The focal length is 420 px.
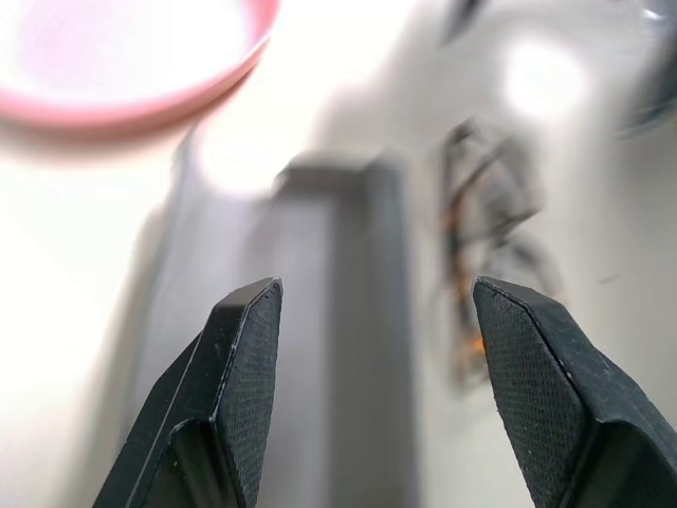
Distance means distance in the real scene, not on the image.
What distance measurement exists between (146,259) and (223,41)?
151mm

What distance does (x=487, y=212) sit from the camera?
211 millimetres

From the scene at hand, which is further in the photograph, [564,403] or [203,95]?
[203,95]

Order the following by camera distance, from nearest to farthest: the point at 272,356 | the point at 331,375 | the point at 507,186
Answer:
1. the point at 272,356
2. the point at 331,375
3. the point at 507,186

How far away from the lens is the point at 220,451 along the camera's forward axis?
2.43 inches

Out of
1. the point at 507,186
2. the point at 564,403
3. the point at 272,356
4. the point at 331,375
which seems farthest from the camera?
the point at 507,186

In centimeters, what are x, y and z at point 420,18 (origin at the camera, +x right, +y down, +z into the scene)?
(5.4, -15.7, 27.1)

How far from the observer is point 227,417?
0.209ft

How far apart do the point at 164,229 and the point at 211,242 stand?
0.081 feet

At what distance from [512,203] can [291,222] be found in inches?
4.46

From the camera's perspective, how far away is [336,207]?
0.686ft

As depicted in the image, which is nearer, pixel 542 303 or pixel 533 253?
pixel 542 303

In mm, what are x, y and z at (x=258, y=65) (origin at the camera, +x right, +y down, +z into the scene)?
(-49, -117, 252)

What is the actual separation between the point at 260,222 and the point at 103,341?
87 millimetres

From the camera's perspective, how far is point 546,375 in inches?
2.70

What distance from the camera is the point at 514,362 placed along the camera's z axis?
0.268 feet

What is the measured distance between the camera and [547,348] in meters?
0.07

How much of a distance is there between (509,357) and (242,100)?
0.21m

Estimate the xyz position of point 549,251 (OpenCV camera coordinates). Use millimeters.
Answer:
(103, -2, 202)

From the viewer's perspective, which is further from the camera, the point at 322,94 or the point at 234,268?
the point at 322,94

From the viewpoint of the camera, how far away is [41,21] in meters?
0.27

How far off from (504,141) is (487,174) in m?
0.03

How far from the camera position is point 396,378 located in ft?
0.57
